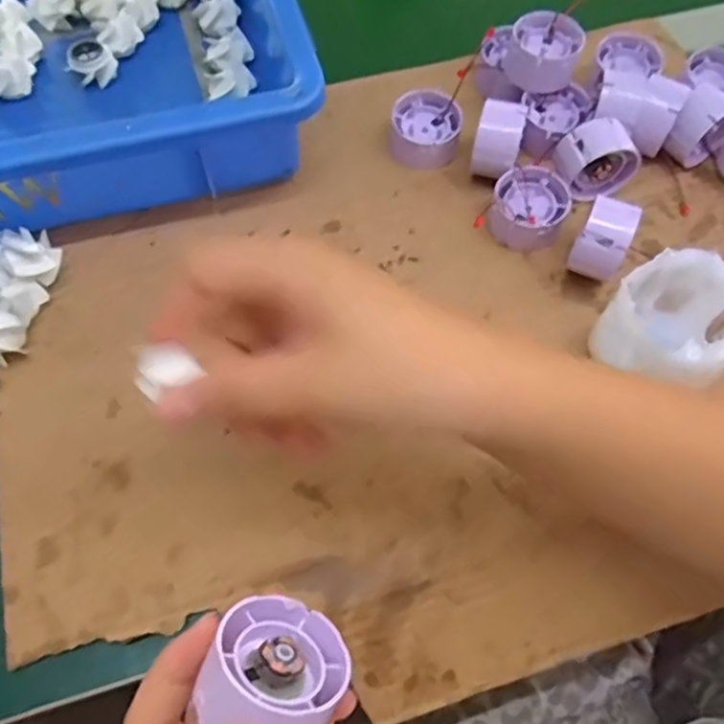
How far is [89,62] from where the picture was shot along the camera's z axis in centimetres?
44.8

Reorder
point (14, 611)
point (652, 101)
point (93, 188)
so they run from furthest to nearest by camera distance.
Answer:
point (652, 101) > point (93, 188) > point (14, 611)

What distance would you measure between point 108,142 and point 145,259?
7.9 cm

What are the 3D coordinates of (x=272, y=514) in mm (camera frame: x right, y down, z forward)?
(-47, 80, 345)

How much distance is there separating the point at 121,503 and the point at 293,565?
95mm

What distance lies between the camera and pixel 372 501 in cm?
34.7

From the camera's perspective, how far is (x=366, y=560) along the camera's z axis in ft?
1.099

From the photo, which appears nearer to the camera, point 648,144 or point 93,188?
point 93,188

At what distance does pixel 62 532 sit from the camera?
0.337 metres

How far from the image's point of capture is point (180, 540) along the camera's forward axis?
0.339 m

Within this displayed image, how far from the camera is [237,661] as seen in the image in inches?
8.47

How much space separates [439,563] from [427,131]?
275 mm

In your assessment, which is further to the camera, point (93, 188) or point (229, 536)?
point (93, 188)

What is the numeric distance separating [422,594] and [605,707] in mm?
209

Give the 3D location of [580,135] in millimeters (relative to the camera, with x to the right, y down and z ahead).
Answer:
(134, -138, 405)

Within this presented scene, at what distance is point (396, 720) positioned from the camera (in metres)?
0.322

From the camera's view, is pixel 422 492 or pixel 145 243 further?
pixel 145 243

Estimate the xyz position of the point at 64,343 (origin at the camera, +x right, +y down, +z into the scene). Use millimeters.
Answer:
(-171, -11, 381)

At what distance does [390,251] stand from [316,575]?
0.652ft

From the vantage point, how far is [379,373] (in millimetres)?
226

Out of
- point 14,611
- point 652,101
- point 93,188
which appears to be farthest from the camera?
point 652,101

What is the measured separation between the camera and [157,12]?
0.479m

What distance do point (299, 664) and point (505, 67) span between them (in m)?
0.391
